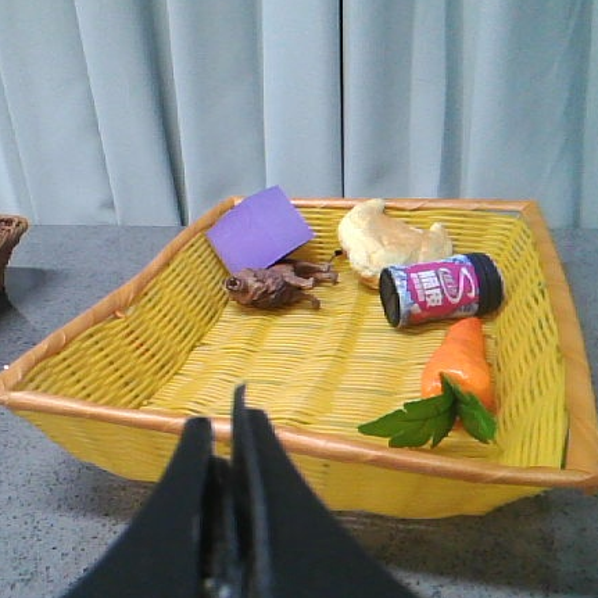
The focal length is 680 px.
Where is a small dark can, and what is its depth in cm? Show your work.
Position in the image: (440, 292)
Opposite edges: (381, 298), (503, 280)
Span in pixels = √((503 - 381)² + (298 - 280)²) = 123 px
Actual span ≈ 8.9 cm
Depth = focal length · actual span / span in pixels = 680 · 8.9 / 123 = 49.2 cm
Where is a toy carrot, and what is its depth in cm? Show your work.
Position in the image: (455, 371)
Opposite edges: (420, 375), (489, 365)
Span in pixels = √((489 - 420)² + (375 - 365)²) = 70 px
Actual span ≈ 4.0 cm
Depth = focal length · actual span / span in pixels = 680 · 4.0 / 70 = 38.9 cm
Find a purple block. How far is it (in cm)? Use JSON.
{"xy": [260, 228], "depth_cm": 58.7}
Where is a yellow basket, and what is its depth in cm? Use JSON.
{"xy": [317, 365], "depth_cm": 49.0}
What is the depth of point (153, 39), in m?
0.76
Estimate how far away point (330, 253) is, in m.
0.64
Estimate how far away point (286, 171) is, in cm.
76.5
